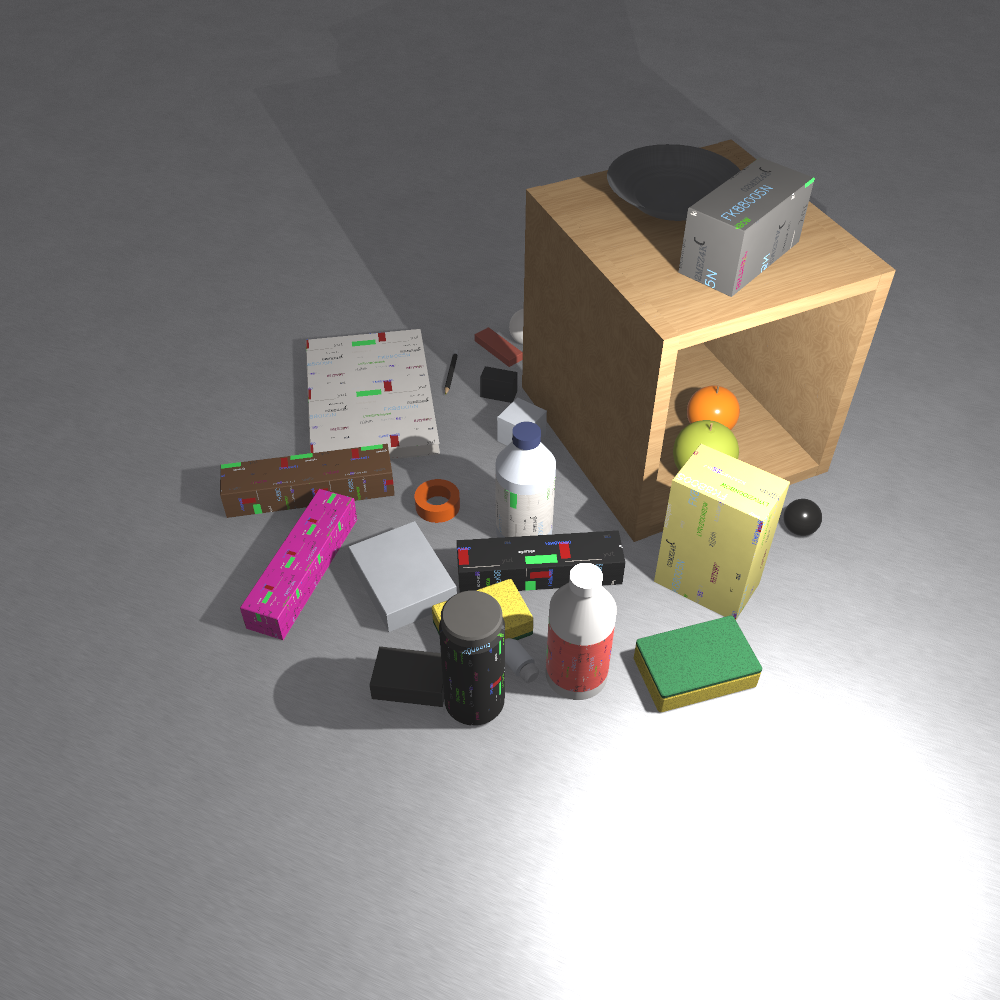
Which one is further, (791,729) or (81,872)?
(791,729)

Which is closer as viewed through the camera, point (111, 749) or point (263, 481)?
point (111, 749)

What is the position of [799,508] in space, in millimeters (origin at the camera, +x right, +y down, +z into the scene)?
(338, 10, 1142)

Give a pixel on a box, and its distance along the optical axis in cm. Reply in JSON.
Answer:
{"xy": [305, 479], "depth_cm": 117.4}

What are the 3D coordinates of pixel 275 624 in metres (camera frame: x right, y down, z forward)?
(-0.233, 0.129, 1.050)

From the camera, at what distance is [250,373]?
1366 mm

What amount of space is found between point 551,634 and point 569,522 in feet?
0.781

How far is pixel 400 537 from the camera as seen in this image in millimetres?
1125

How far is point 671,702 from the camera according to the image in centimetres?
99.8

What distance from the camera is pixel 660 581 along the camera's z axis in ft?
3.656

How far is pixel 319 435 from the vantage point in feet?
4.117

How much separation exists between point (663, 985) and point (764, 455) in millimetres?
632

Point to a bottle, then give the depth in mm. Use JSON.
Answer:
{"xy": [580, 634], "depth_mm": 938}

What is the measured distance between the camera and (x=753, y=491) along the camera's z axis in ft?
3.252

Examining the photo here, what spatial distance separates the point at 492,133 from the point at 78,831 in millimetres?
1365

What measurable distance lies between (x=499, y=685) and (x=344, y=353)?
23.07 inches

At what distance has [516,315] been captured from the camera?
138.0cm

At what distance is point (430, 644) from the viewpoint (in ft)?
3.495
